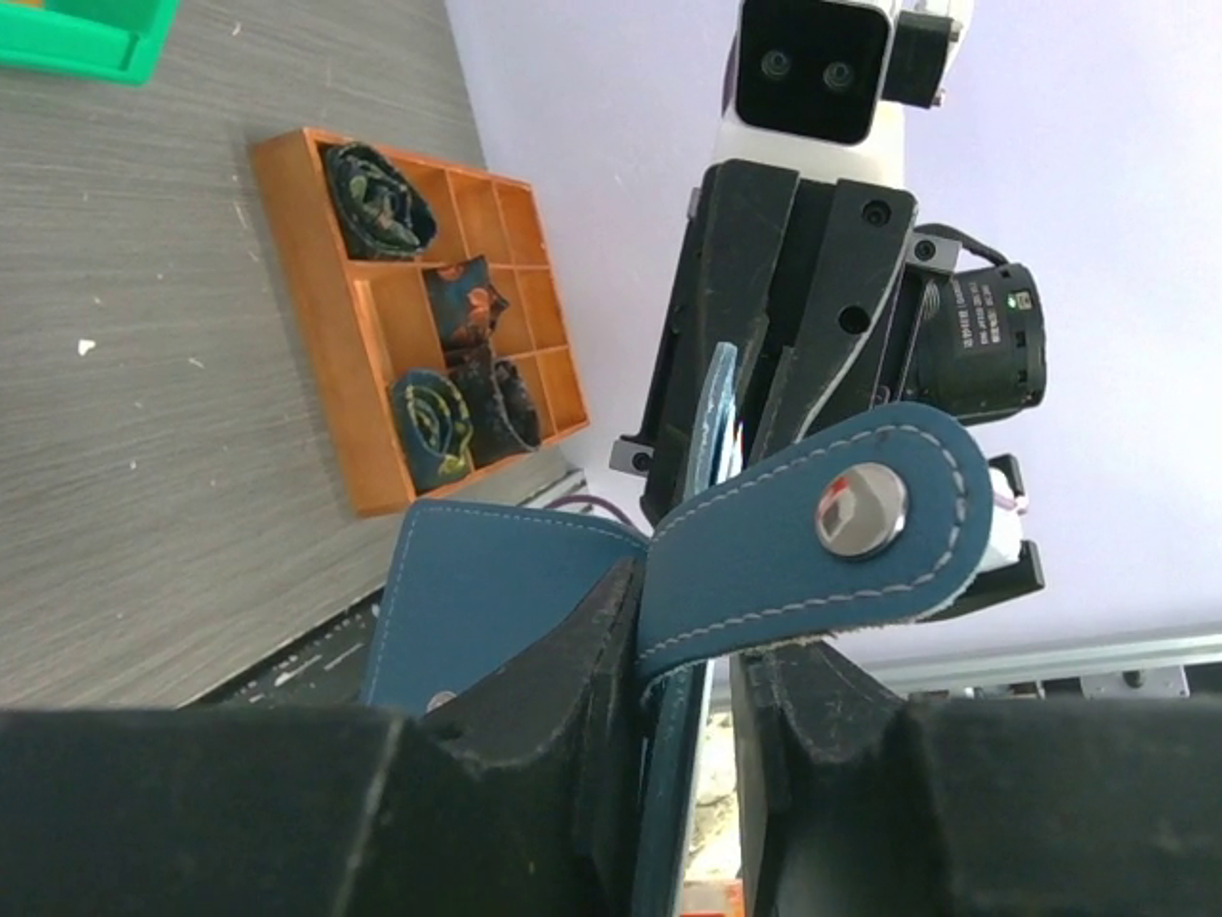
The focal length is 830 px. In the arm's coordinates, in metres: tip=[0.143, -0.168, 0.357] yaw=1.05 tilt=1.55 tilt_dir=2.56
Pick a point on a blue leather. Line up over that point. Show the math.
Blue leather: pixel (747, 587)
Where the gripper would land: left of the image
Gap right in the image ≈ -0.040 m, after correcting for the viewing angle (in raw pixels, the point is right of the landing spot)
Gap up in the image ≈ -0.030 m
Image right, in the arm's axes = (cos(yaw), sin(yaw)) = (cos(1.05), sin(1.05)) = (0.498, 0.867)
Image up, in the arm's axes = (-sin(yaw), cos(yaw)) = (-0.867, 0.498)
Move = gap right × image right + gap up × image up = -0.040 × (0.498, 0.867) + (-0.030) × (-0.867, 0.498) = (0.006, -0.050) m
Target = tip + move = (0.143, -0.168) + (0.006, -0.050) = (0.149, -0.218) m
Length of the move = √(0.006² + (-0.050)²) = 0.050 m
Lined up before the move (within 0.02 m)? 0.050 ≥ 0.02, so no
